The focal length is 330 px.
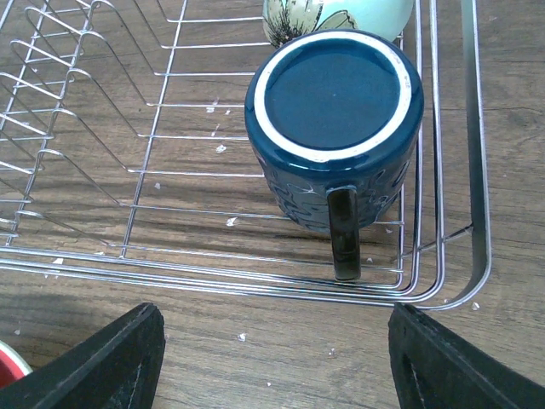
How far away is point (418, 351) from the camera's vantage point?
0.076m

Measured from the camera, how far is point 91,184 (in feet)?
0.995

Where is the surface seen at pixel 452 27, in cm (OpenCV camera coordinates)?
(15.3, -14.9, 27.6)

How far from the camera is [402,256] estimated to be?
22.7 cm

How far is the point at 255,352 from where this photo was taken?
23.0 centimetres

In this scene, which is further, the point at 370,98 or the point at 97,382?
the point at 370,98

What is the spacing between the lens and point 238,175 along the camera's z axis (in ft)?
0.899

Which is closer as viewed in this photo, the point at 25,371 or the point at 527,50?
the point at 25,371

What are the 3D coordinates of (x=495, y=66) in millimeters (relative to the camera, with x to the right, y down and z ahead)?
(176, -109, 258)

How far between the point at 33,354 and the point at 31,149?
196 millimetres

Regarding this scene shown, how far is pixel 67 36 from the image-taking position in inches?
14.75

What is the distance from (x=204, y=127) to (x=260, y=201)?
0.295 feet

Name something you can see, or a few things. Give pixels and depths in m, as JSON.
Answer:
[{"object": "mug", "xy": [332, 128], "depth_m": 0.146}]

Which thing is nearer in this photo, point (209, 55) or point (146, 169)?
point (146, 169)

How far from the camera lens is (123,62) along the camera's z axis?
34.3cm

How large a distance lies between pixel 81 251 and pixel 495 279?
1.038ft

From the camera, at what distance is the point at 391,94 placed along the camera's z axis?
0.480ft

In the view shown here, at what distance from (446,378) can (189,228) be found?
8.99 inches
